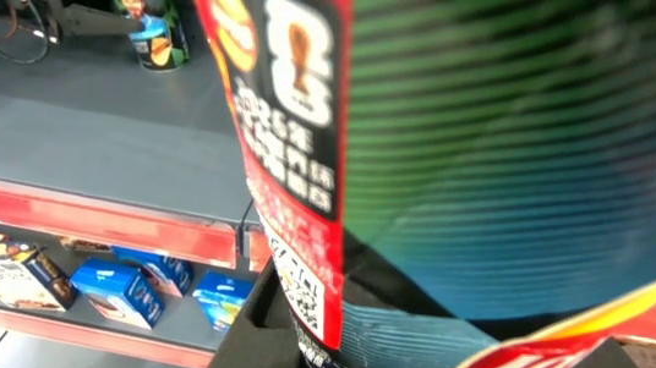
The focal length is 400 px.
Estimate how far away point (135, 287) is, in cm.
64.7
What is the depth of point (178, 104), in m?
0.472
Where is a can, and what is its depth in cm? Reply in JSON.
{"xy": [160, 40], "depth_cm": 49.6}
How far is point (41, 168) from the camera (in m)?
0.417
